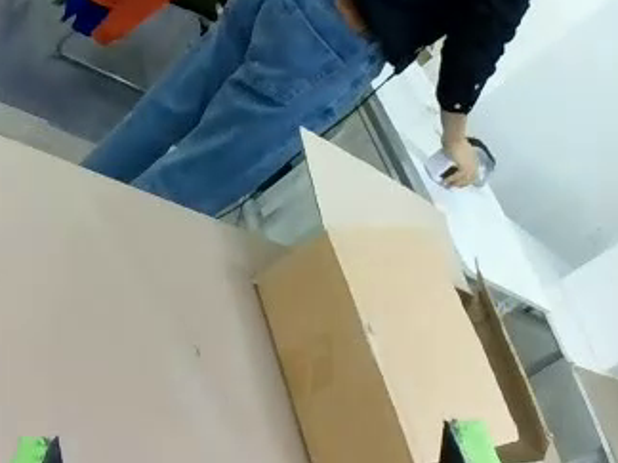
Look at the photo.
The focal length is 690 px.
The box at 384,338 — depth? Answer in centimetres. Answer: 62.8 cm
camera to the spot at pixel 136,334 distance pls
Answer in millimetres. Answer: 531 mm
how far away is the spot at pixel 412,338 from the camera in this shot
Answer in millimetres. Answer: 674 mm
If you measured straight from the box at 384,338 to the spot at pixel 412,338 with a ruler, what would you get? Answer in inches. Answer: 2.3 in
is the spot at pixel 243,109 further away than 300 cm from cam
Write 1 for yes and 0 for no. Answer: 0
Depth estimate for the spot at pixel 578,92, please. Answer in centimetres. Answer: 225.5 cm
